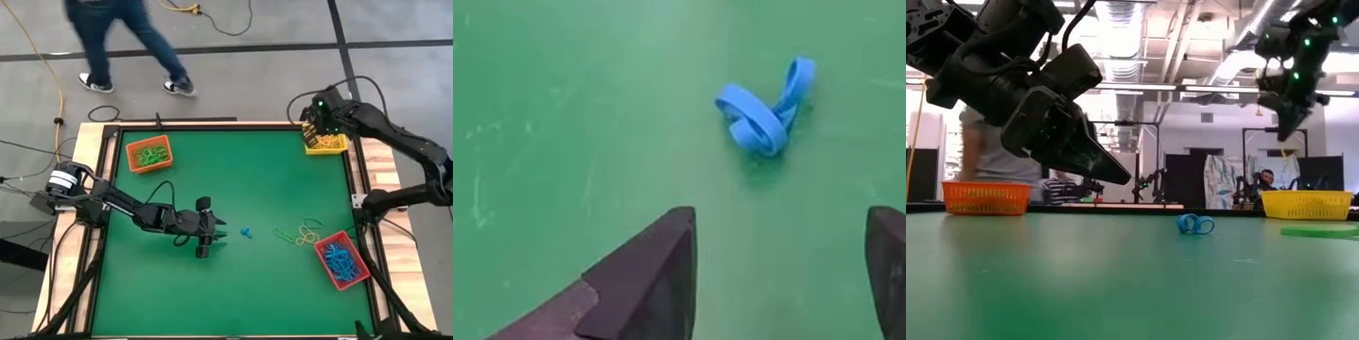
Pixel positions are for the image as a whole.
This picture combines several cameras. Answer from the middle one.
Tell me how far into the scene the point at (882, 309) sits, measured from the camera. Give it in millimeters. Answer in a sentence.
The distance between the lens and the point at (882, 309) is 95 mm.
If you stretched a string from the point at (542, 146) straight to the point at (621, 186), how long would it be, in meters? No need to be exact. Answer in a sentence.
The estimated distance from the point at (621, 186) to the point at (542, 146) is 0.04 m.
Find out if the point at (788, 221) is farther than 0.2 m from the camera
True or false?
false
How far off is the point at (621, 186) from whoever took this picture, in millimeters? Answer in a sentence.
Along the camera's viewing axis, the point at (621, 186) is 186 mm out.
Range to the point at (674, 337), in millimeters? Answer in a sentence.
In camera coordinates, the point at (674, 337) has a depth of 85 mm.
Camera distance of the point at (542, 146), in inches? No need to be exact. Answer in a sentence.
The point at (542, 146) appears at a camera distance of 8 in.
